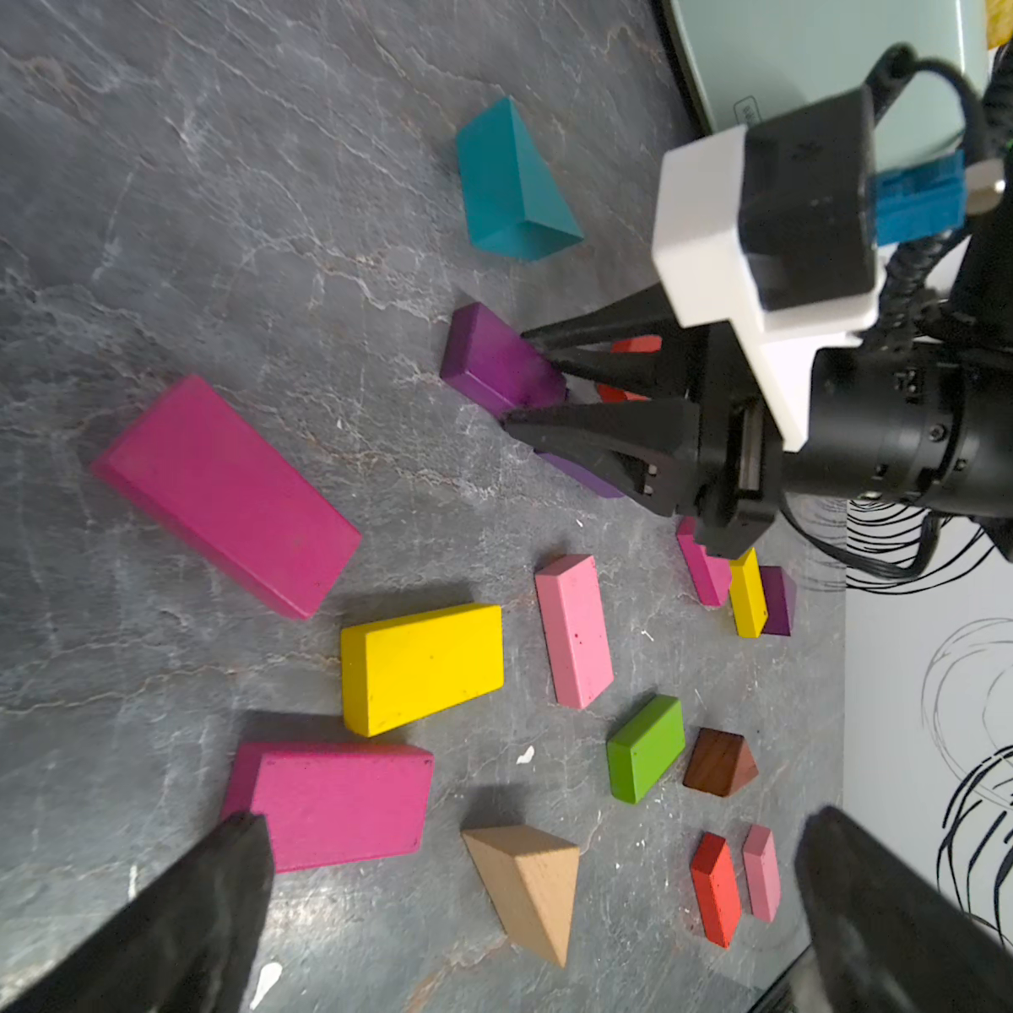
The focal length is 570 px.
In reality, the yellow block @ <420, 663> is 0.031 metres wide.
Between the yellow block @ <420, 663> and the magenta brick @ <190, 462>, the distance is 0.089 metres.
